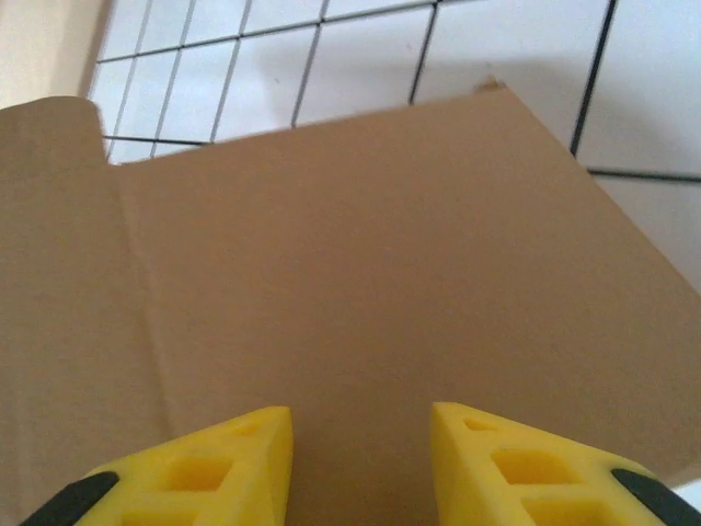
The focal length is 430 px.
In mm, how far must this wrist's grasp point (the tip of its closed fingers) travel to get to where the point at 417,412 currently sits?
13

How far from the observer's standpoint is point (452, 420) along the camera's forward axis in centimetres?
7.9

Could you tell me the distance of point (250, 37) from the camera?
0.38m

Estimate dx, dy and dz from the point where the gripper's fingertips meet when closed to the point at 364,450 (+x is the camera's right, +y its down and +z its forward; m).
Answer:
(0.001, 0.005, 0.001)

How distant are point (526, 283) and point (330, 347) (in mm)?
54

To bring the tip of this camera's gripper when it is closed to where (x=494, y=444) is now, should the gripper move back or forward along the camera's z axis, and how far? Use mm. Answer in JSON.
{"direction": "back", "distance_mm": 23}

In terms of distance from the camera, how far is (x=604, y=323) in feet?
0.36

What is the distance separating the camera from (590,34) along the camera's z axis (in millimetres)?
210

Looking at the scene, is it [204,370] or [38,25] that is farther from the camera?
[38,25]

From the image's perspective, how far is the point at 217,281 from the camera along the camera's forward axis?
113 millimetres

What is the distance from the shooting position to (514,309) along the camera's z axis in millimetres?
110

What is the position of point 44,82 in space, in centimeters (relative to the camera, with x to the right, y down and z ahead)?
(-43.8, -26.4, 61.3)

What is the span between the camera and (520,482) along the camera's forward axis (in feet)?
0.23

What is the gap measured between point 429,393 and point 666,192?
0.16 m

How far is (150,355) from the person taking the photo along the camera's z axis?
10.4 centimetres

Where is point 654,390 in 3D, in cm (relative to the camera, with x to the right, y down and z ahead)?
(7.3, 2.9, 10.3)

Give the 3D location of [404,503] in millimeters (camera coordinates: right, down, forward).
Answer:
(11, 49, 89)

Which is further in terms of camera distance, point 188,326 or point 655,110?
point 655,110

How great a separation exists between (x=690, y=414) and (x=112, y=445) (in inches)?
5.24

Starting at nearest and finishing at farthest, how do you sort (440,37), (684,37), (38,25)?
(684,37) < (440,37) < (38,25)

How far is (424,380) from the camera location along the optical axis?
0.326ft

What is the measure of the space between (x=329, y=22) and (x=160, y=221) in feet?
0.86

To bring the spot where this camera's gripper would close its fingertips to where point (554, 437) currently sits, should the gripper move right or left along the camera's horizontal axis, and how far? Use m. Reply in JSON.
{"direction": "right", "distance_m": 0.032}

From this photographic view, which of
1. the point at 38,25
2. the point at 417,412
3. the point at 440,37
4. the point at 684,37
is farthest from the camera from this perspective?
the point at 38,25
